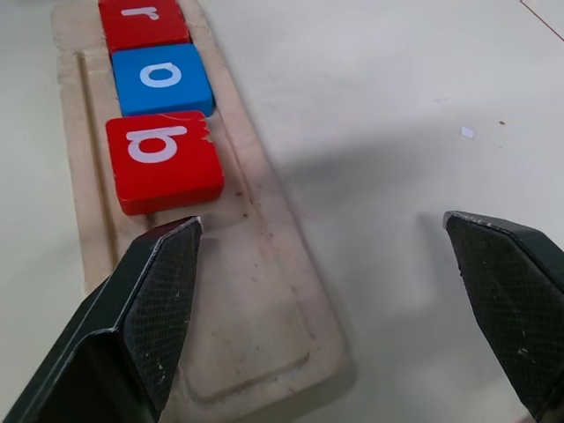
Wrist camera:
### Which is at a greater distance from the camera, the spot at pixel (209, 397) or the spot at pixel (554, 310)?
the spot at pixel (209, 397)

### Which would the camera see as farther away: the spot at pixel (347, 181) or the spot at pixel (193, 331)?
the spot at pixel (347, 181)

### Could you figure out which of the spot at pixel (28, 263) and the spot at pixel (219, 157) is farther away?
the spot at pixel (219, 157)

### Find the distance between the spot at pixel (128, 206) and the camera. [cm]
10.1 centimetres

